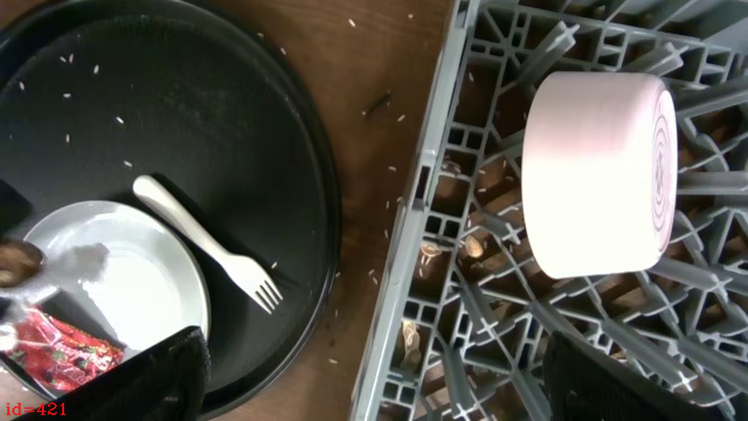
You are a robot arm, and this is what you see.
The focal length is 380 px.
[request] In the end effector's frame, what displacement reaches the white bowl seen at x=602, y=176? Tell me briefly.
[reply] Approximately 10.4cm to the right, 1.4cm up and 9.0cm forward.
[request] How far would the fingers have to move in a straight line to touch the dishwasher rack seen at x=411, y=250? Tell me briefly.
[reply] About 11.4cm.
